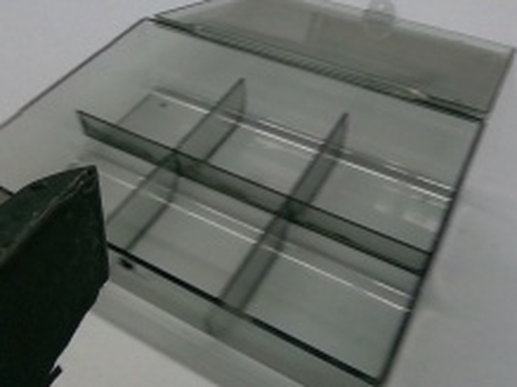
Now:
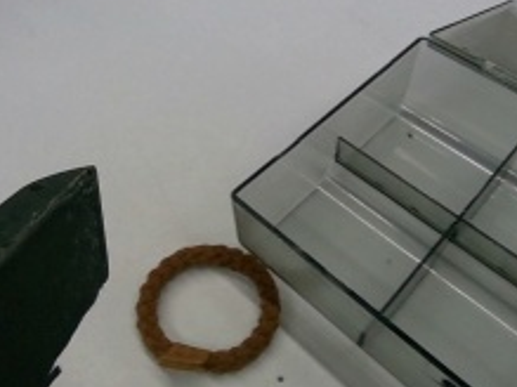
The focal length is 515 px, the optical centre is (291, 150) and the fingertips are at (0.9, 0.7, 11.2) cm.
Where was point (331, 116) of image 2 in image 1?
[57, 89]
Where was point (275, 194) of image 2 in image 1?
[16, 165]
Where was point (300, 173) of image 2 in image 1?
[45, 146]
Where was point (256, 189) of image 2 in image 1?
out of view
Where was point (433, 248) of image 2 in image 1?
[174, 187]
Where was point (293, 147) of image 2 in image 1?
[18, 117]
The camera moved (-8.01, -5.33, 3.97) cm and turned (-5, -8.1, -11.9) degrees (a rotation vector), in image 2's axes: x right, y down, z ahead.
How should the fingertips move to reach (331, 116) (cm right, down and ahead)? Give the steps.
Same point in image 1: (57, 89)
Lens distortion: small
Corrected for the turn = (57, 89) rotated by (5, 8.1, 11.9) degrees = (158, 9)
Parallax in x = 158 - 331 = -173 px
Pixels from centre = 158 - 291 = -133 px
Depth = (focal length * move right - pixels from centre * move ahead) / parallax = (515 * (-8.01) - (-133) * 3.97) / (-173) = (-4125.15 - (-528.01)) / (-173) = -3597.14 / (-173) = 20.8 cm
Right of the camera = (x - centre x) * depth / focal length = (331 - 291) * 20.8 / 515 = 1.6 cm
Down from the camera = (y - centre y) * depth / focal length = (116 - 150) * 20.8 / 515 = -1.4 cm
Offset = (right, down, depth) - fingertips = (1.6, -1.4, 20.8) - (0.9, 0.7, 11.2) = (0.7, -2.1, 9.6) cm
Between the fingers? no
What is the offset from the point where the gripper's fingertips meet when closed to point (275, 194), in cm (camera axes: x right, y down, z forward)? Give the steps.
Same point in image 1: (16, 165)
Lens distortion: small
Corrected for the turn = (16, 165) rotated by (5, 8.1, 11.9) degrees = (109, 74)
Parallax in x = 109 - 275 = -166 px
Pixels from centre = 109 - 291 = -182 px
Depth = (focal length * move right - pixels from centre * move ahead) / parallax = (515 * (-8.01) - (-182) * 3.97) / (-166) = (-4125.15 - (-722.54)) / (-166) = -3402.61 / (-166) = 20.5 cm
Right of the camera = (x - centre x) * depth / focal length = (275 - 291) * 20.5 / 515 = -0.6 cm
Down from the camera = (y - centre y) * depth / focal length = (194 - 150) * 20.5 / 515 = 1.8 cm
Offset = (right, down, depth) - fingertips = (-0.6, 1.8, 20.5) - (0.9, 0.7, 11.2) = (-1.5, 1.1, 9.3) cm
Between the fingers? no
